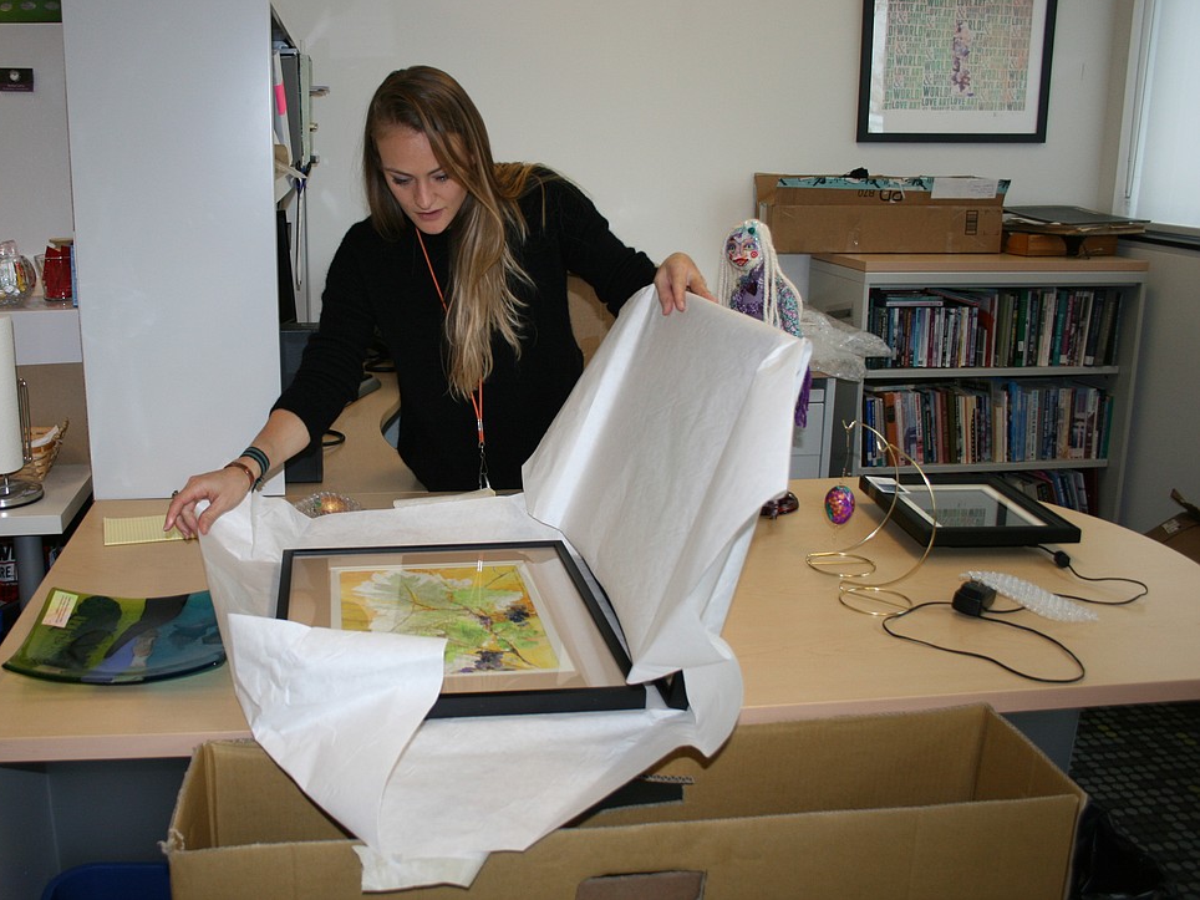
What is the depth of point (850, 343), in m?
3.031
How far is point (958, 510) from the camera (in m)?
1.535
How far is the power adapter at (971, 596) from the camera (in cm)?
127.1
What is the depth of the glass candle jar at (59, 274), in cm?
208.2
